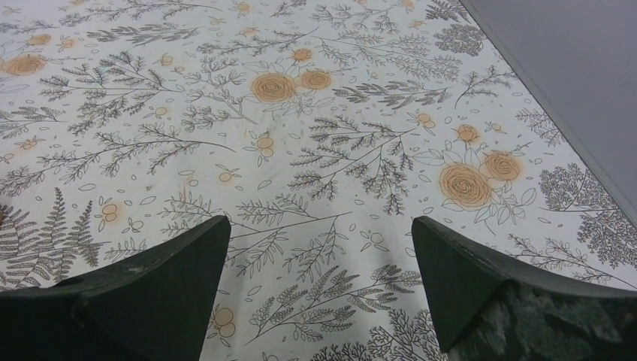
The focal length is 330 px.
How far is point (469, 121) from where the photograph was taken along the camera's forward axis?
0.285 meters

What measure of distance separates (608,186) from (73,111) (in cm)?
43.5

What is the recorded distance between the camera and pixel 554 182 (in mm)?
253

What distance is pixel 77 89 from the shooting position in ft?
0.907

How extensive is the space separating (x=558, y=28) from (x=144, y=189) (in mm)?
420

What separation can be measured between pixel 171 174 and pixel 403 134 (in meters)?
0.184

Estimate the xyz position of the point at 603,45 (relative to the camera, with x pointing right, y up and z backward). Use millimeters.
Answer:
(259, 128, -296)

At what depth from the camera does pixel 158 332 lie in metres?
0.087

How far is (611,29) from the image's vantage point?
290 mm

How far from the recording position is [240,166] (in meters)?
0.243

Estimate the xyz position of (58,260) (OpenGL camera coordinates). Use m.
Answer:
(-0.161, -0.047, -0.196)

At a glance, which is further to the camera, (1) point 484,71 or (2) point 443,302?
(1) point 484,71

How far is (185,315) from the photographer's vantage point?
0.343 ft

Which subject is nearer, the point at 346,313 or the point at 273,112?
the point at 346,313

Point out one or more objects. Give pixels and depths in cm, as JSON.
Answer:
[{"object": "grey wall", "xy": [571, 68], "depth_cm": 32.2}]

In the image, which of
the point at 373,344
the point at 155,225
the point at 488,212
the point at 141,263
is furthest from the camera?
the point at 488,212

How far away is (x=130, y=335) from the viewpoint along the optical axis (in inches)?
2.95

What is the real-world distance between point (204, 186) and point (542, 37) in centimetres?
38.0
